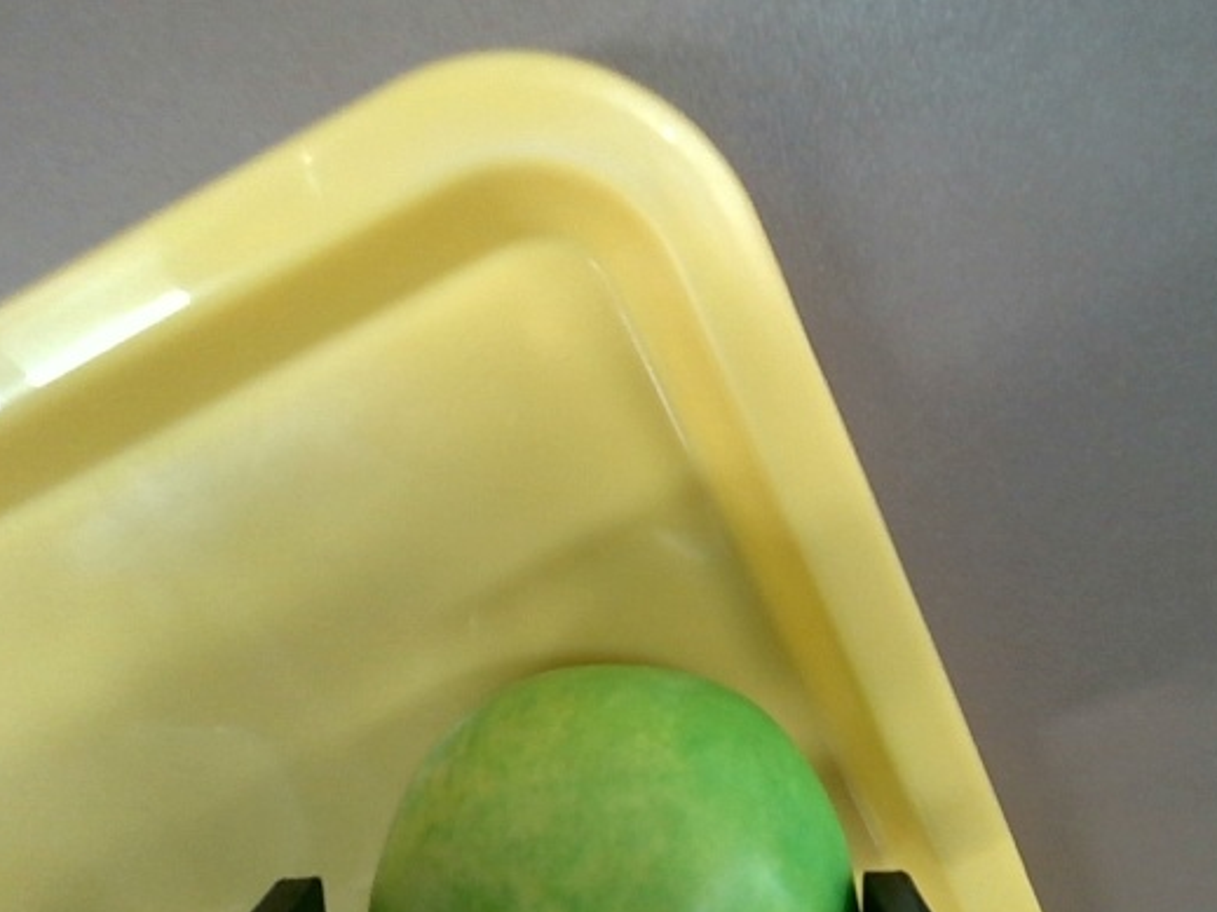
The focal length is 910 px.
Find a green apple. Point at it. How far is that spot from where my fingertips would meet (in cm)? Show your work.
Where the fingertips would meet: pixel (594, 892), depth ~ 16.4 cm
Green apple: pixel (615, 873), depth ~ 12.9 cm
Ahead = object depth - fingertip depth = 12.9 - 16.4 = -3.5 cm
Right of the fingertips ~ 0.5 cm
Down from the fingertips ~ -1.5 cm
Straight-line distance = sqrt(ahead**2 + right**2 + down**2) = sqrt((-3.5)**2 + 0.5**2 + (-1.5)**2) = 3.8 cm
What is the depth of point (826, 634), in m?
0.159
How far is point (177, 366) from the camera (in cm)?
14.1
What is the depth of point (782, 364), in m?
0.137
